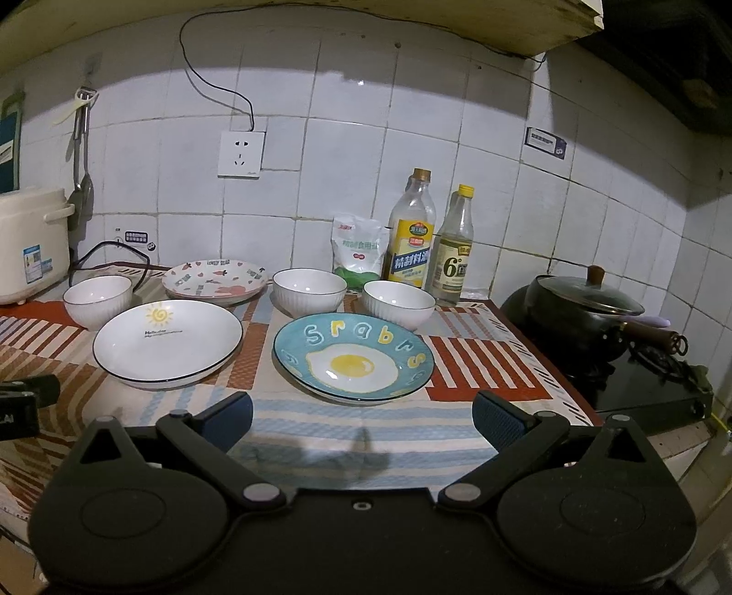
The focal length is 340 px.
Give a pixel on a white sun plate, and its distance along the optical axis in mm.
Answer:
(167, 338), 417 mm

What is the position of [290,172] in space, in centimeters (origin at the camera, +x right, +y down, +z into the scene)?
(-13.5, -28.3, 61.3)

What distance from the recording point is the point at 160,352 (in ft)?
1.28

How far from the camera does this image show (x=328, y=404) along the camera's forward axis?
367 mm

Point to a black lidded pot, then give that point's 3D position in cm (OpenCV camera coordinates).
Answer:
[585, 311], at (40.2, -1.0, 51.3)

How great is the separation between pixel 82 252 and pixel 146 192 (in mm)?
246

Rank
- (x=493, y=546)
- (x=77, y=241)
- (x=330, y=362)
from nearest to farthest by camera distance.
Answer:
(x=493, y=546) < (x=330, y=362) < (x=77, y=241)

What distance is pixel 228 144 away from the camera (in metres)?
0.57

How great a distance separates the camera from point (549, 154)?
0.63m

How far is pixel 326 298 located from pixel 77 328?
0.41 meters

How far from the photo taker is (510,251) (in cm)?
72.9

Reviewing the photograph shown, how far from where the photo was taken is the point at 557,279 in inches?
25.38

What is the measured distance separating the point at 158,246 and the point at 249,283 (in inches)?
9.57

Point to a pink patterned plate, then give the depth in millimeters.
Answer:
[214,282], 619 millimeters

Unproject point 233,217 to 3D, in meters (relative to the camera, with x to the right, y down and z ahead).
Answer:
(-0.258, -0.203, 0.638)

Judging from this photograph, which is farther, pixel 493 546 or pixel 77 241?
pixel 77 241

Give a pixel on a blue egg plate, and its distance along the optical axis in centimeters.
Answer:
(353, 357), 45.0 centimeters

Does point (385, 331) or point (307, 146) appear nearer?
point (385, 331)

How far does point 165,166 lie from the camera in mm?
569

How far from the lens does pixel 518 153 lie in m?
0.63

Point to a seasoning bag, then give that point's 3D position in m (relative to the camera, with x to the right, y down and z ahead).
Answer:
[359,252], at (-0.001, -0.128, 0.664)

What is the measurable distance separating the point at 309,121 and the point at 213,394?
1.700 ft
